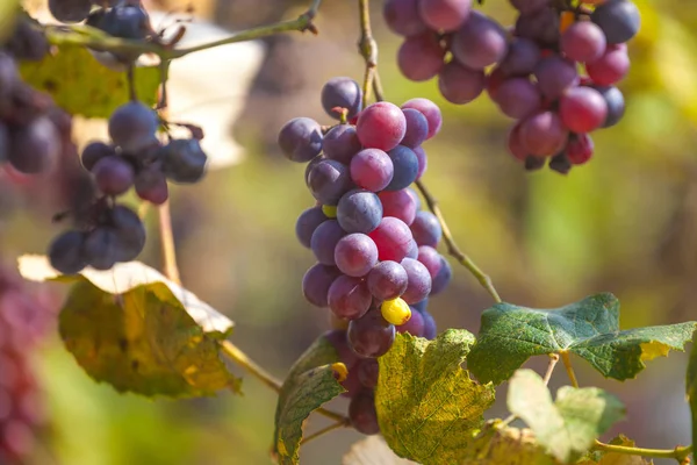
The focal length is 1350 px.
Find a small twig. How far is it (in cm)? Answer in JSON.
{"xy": [266, 376], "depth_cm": 54.3}
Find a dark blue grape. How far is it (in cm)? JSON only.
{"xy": [402, 167], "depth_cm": 46.9}
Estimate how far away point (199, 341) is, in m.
0.520
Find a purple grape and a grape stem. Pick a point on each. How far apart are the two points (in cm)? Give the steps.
Purple grape: pixel (479, 42), depth ≈ 49.4 cm
Grape stem: pixel (454, 245), depth ≈ 51.5 cm
Difference across the image ≈ 7.5 cm
Depth difference = 51.5 - 49.4 = 2.1 cm
Total distance = √(difference across the image² + depth difference²) = √(7.5² + 2.1²) = 7.8 cm
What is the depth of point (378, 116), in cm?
45.8
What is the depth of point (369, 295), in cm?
46.4
